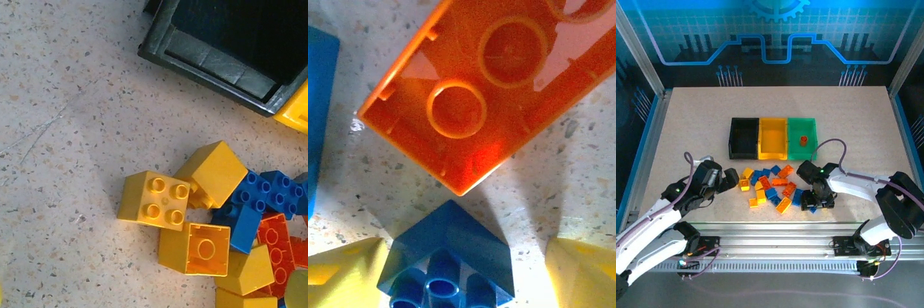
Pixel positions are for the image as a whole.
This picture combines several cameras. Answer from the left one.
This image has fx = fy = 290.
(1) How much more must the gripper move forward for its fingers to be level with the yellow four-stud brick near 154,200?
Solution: 8.2 centimetres
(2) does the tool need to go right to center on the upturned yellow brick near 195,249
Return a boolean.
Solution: true
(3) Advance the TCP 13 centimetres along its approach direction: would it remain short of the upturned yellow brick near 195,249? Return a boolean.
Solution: false
